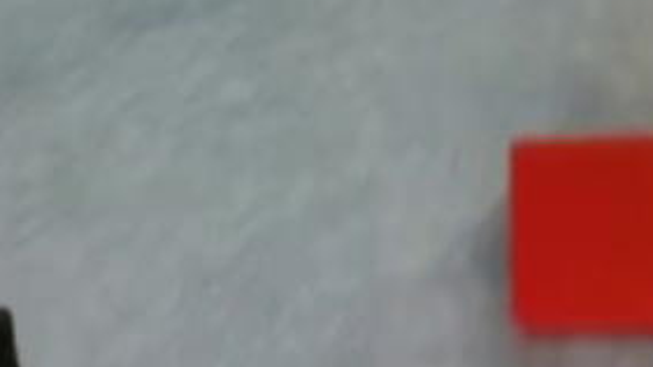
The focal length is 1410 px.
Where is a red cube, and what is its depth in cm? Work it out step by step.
Location: (603, 203)
Endpoints: (603, 138), (607, 335)
Apparent span = sqrt((607 - 603)^2 + (335 - 138)^2) = 197 px
True span ≈ 4.0 cm
Distance from the camera = focal length * true span / apparent span = 1410 * 4.0 / 197 = 28.6 cm
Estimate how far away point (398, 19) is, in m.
0.344
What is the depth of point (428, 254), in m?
0.327
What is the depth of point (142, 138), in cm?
34.5
